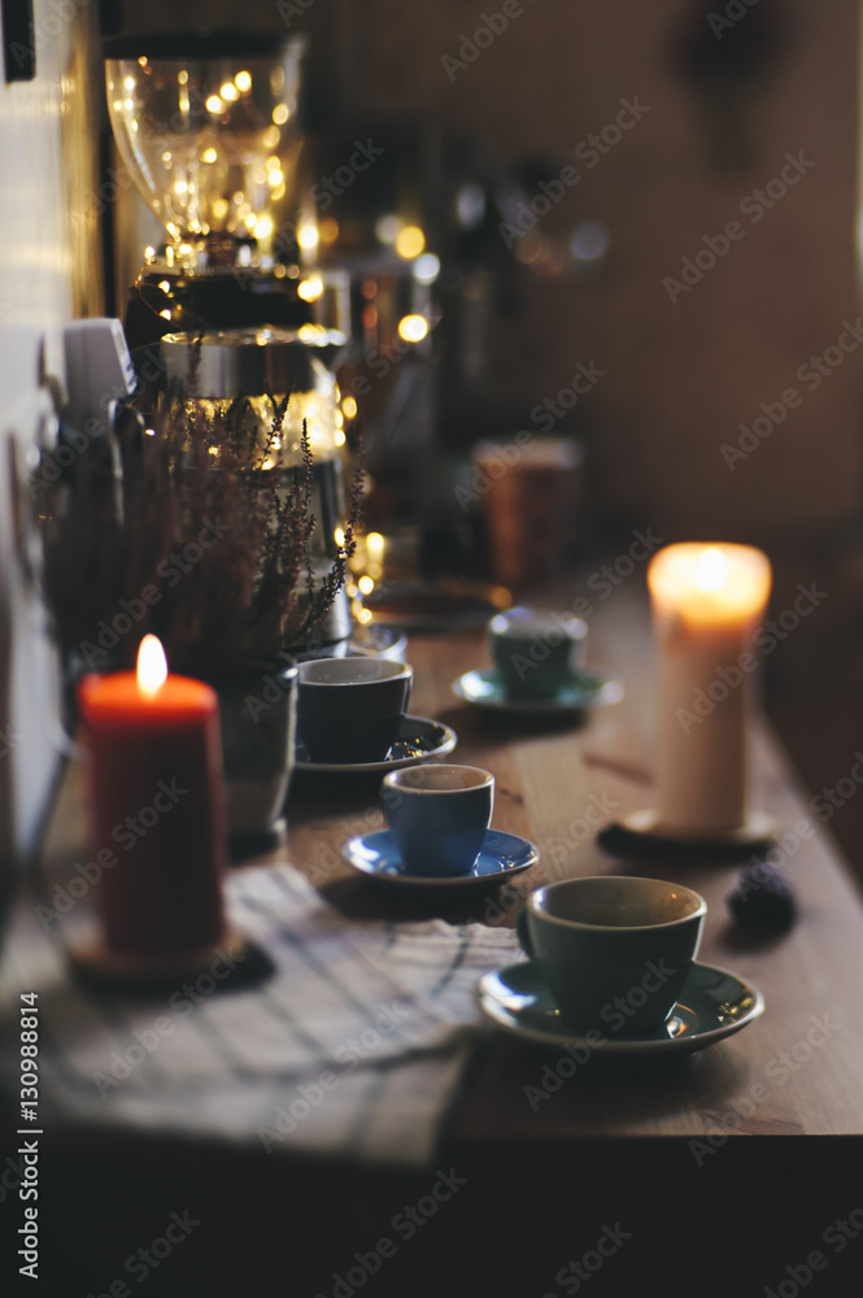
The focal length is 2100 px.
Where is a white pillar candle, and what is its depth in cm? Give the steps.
Pixel: (705, 680)
Opposite edges: (697, 836), (710, 545)
Size in the image = √((710 − 697)² + (836 − 545)²) = 291 px
Physical size ≈ 21.2 cm
Distance = focal length × physical size ÷ size in the image = 2100 × 21.2 ÷ 291 = 153.0 cm
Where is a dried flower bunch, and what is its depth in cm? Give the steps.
Pixel: (194, 545)
Opposite edges: (48, 595), (362, 486)
Size in the image = √((362 − 48)² + (595 − 486)²) = 332 px
Physical size ≈ 16.9 cm
Distance = focal length × physical size ÷ size in the image = 2100 × 16.9 ÷ 332 = 106.9 cm
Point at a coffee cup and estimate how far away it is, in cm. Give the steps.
Pixel: (613, 948)
Opposite edges: (518, 935), (693, 958)
Size in the image = √((693 − 518)² + (958 − 935)²) = 177 px
Physical size ≈ 9.3 cm
Distance = focal length × physical size ÷ size in the image = 2100 × 9.3 ÷ 177 = 110.3 cm
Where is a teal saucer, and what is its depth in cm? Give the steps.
Pixel: (679, 1033)
Opposite edges: (479, 1007), (757, 1015)
Size in the image = √((757 − 479)² + (1015 − 1007)²) = 278 px
Physical size ≈ 15.0 cm
Distance = focal length × physical size ÷ size in the image = 2100 × 15.0 ÷ 278 = 113.3 cm
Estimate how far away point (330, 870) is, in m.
1.062
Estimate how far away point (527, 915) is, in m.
1.114
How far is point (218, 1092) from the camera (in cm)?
96.2
